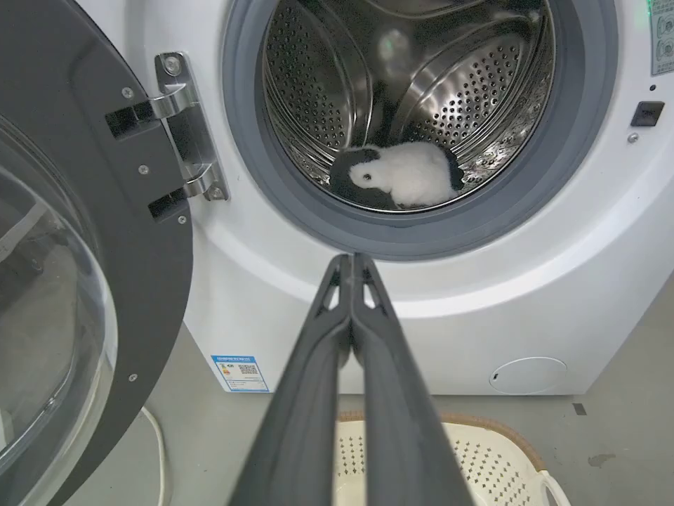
Need depth of the point at <168, 169> from the camera. Answer in m. Just the number.

0.316

Which one is closer up, the point at <517, 387> or the point at <537, 171>?

point at <537, 171>

distance camera the point at <55, 266>
Answer in m. Just the number.

0.271

Of the two, the point at <581, 437> and the point at <191, 65>, which one is farther back?

point at <581, 437>

What's the distance from my viewpoint to the point at <349, 231> (m)? Just the number.

0.409

